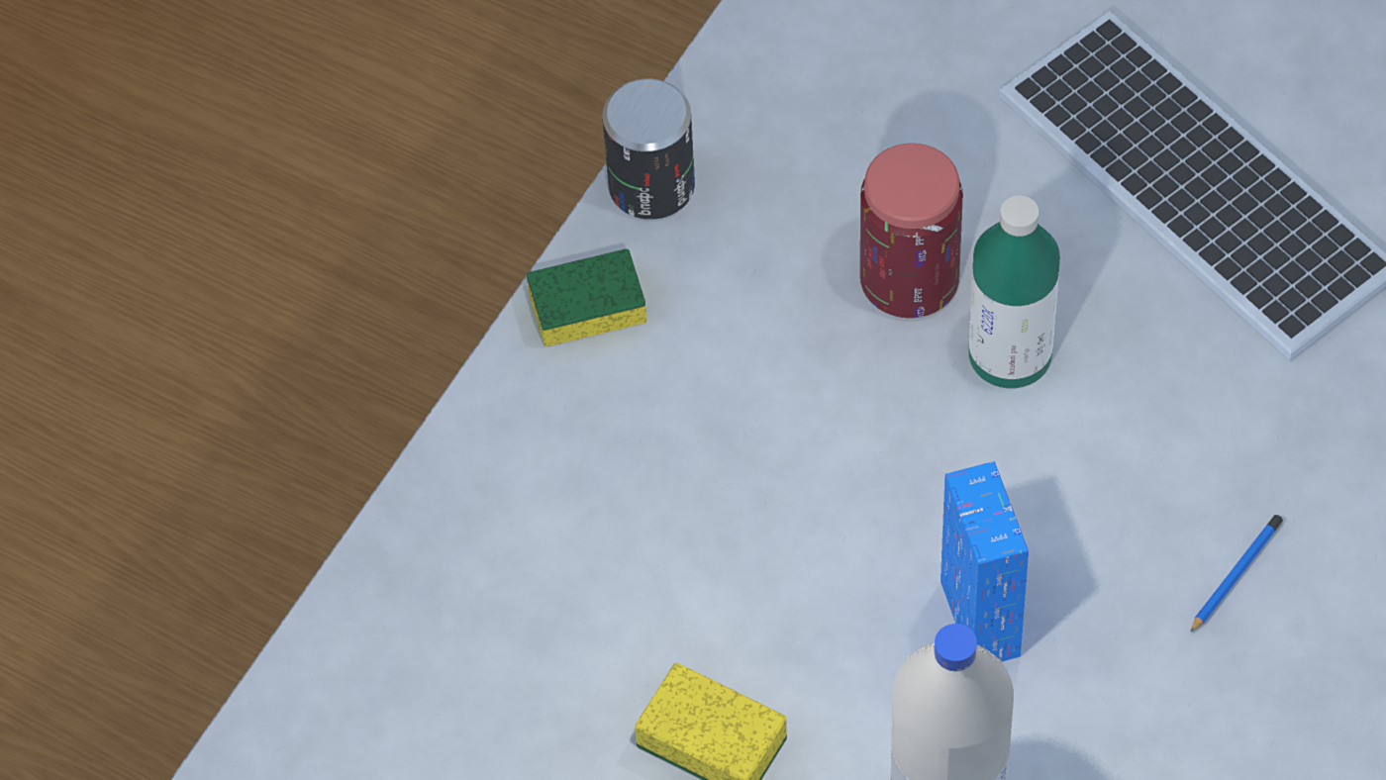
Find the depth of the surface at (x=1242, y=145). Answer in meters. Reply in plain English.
It's about 3.45 m away.
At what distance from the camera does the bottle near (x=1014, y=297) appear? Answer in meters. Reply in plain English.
3.23 m, roughly.
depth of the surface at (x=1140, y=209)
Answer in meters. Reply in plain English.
Around 3.42 m.
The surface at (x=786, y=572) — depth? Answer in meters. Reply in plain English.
Approximately 3.26 m.
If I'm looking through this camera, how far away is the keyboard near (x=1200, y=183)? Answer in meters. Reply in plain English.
Close to 3.43 m.
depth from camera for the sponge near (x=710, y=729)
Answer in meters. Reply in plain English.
Somewhere near 3.15 m.
